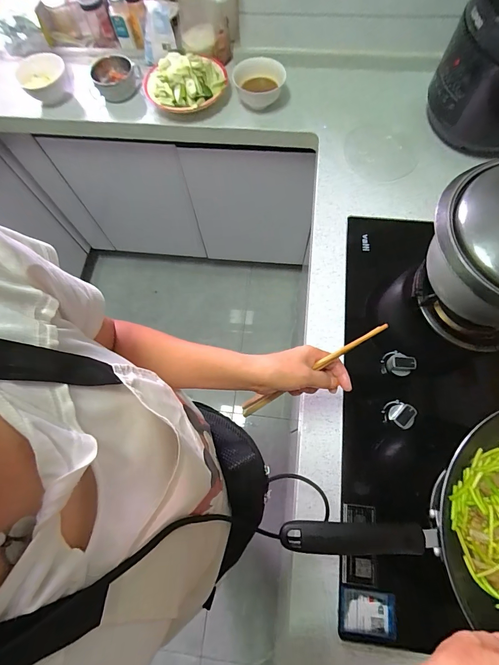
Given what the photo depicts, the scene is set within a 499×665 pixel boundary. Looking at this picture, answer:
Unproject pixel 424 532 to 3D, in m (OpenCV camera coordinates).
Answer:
(0.205, 0.235, 0.388)

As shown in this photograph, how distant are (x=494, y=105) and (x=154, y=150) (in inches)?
32.53

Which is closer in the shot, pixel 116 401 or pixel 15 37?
pixel 116 401

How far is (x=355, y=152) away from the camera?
792 mm

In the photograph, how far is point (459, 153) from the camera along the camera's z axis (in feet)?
2.516

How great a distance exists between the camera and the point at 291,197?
3.664 feet

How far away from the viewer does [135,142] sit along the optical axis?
0.924 m

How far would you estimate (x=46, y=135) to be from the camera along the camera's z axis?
926mm

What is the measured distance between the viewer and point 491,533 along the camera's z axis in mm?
438

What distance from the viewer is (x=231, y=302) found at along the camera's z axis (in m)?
1.645

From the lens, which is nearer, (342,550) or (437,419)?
(342,550)

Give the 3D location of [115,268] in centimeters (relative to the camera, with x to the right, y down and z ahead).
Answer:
(-65.7, -31.2, 162.4)

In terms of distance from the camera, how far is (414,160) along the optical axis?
773mm

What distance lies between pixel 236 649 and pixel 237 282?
1.405 meters

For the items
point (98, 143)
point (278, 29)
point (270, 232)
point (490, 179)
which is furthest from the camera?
point (270, 232)

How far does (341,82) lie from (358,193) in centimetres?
36.9

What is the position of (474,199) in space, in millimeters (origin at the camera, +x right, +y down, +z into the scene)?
(340, -202, 501)

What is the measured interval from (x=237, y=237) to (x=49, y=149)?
2.223ft

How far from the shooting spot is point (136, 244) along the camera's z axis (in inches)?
55.50

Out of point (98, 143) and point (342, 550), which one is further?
point (98, 143)

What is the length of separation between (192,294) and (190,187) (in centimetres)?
61.6

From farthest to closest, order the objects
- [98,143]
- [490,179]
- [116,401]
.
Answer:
[98,143] > [490,179] > [116,401]

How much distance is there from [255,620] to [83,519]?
1281 mm
